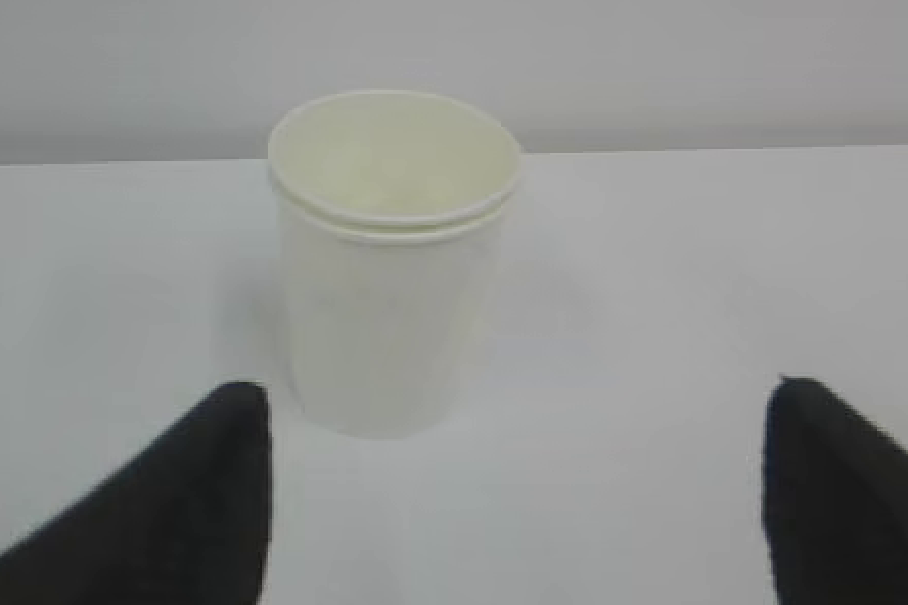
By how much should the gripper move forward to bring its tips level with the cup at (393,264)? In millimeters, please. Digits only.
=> 131
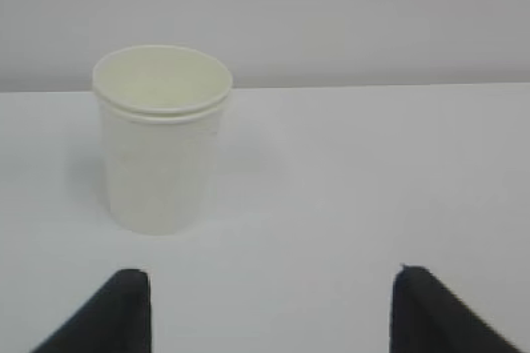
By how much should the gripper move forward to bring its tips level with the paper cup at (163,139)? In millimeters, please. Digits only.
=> 195
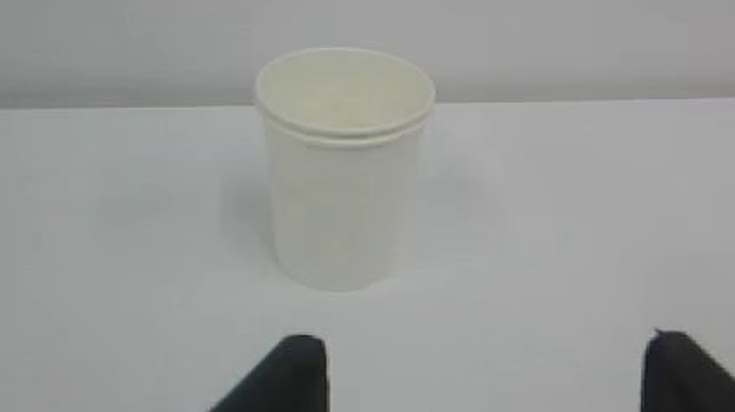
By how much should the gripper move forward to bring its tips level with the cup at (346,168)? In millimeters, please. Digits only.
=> 195
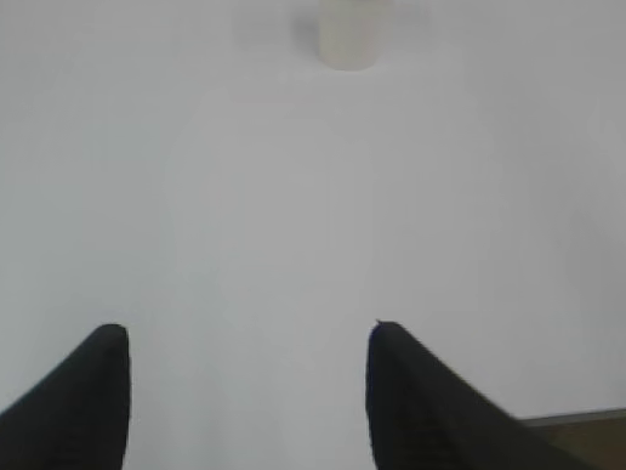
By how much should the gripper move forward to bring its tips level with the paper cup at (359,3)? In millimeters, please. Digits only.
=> 323
